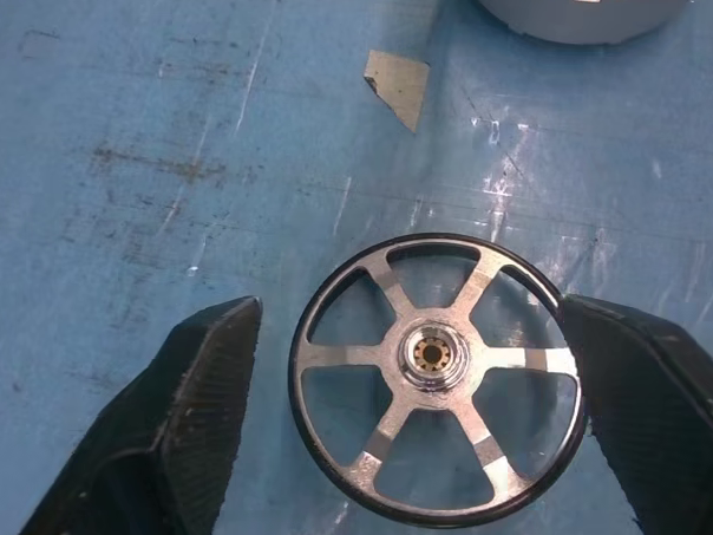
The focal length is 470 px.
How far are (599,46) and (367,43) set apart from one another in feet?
0.293

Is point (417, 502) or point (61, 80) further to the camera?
point (61, 80)

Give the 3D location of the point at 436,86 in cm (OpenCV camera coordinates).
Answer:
(3.1, -7.1, 18.2)

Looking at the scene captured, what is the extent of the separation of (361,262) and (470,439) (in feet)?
0.212

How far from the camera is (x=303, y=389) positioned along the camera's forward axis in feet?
0.529

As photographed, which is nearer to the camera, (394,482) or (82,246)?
(394,482)

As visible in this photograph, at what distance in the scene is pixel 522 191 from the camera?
0.554 feet

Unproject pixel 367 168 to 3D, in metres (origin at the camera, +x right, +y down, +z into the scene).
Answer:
(0.004, -0.037, 0.178)

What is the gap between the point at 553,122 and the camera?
175 millimetres

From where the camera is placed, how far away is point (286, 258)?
175 mm

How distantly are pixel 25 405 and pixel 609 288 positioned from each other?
22.1 cm

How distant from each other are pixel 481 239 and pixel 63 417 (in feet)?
0.557

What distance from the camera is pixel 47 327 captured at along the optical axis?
0.182m

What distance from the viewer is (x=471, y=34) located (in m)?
0.183

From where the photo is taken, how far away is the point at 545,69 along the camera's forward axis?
0.179 m

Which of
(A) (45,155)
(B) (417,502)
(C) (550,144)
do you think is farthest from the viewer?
(A) (45,155)

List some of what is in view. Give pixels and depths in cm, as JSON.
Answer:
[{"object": "small tan scrap", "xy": [399, 85], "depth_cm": 18.2}]

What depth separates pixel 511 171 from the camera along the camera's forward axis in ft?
0.562
